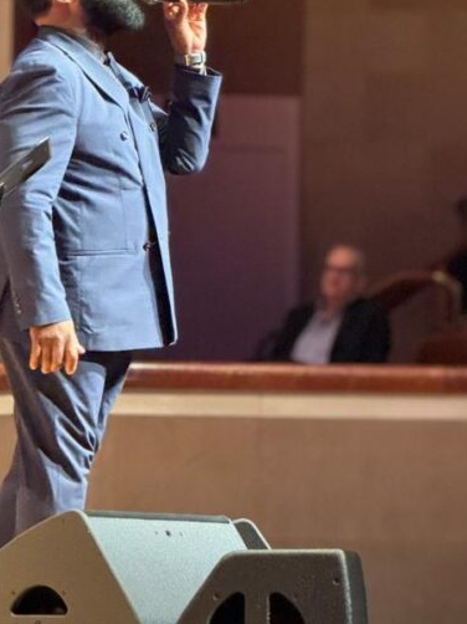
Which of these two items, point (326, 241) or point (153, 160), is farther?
point (326, 241)

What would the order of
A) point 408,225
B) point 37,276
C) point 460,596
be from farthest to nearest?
point 408,225, point 460,596, point 37,276

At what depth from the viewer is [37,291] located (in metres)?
7.06

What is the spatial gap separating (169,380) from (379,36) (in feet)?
27.7

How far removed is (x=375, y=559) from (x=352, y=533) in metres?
0.11

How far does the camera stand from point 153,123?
25.8ft

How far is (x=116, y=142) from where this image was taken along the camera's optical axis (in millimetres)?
7496

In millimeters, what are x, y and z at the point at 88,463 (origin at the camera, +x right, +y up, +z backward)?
(-273, -285, -7369)

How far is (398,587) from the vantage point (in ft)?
38.0

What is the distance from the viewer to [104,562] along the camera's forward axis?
5.86 metres

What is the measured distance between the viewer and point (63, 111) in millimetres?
7336

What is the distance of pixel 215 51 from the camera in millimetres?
20390

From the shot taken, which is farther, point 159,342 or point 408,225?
point 408,225

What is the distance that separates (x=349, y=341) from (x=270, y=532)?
2.11 m

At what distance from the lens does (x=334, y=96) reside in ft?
65.8

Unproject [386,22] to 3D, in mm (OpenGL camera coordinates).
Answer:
(787, 1481, -19993)

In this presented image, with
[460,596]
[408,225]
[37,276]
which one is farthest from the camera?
[408,225]

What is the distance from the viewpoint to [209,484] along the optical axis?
11.6 meters

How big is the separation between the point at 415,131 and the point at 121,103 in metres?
12.5

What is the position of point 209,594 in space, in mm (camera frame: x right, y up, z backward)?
(-34, -400, -5522)

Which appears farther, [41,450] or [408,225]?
[408,225]

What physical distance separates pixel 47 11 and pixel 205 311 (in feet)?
41.2

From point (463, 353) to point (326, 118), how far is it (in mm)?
6789
